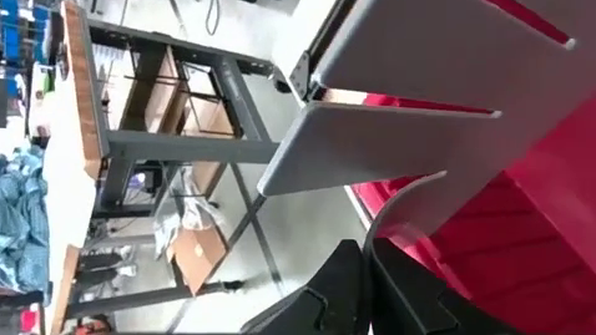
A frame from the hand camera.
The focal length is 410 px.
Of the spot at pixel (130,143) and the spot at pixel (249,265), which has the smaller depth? spot at pixel (130,143)
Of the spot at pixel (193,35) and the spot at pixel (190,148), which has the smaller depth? spot at pixel (190,148)
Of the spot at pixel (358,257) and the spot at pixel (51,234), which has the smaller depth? spot at pixel (358,257)
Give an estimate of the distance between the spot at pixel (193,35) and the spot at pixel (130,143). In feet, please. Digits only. 7.2
